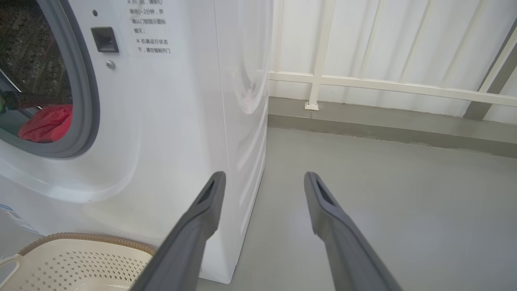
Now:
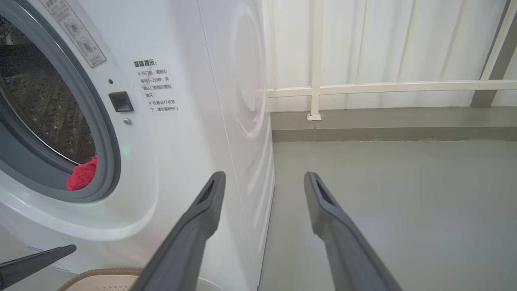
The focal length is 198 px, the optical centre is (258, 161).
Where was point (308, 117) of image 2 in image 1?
[306, 106]
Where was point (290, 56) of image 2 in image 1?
[296, 38]
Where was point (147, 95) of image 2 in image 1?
[135, 30]
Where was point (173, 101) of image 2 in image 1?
[165, 41]
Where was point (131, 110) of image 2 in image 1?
[115, 51]
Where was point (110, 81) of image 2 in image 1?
[95, 13]
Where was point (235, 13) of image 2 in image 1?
out of view
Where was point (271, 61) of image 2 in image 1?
[275, 41]
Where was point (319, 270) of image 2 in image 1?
[299, 256]
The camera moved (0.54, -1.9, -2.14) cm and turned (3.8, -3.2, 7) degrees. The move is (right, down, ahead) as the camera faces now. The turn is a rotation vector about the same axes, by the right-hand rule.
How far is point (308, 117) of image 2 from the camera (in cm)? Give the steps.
Match in image 1: (306, 106)
Lens distortion: small
Without the rotation = (306, 106) rotated by (-3.8, 3.2, -7) degrees = (311, 113)
Parallax in y = 113 - 117 = -4 px, too small to triangulate
Estimated depth ~ 113.8 cm
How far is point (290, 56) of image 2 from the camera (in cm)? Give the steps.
Match in image 1: (296, 38)
Lens distortion: small
Without the rotation = (296, 38) rotated by (-3.8, 3.2, -7) degrees = (292, 50)
Parallax in y = 50 - 56 = -6 px, too small to triangulate
Estimated depth ~ 106.0 cm
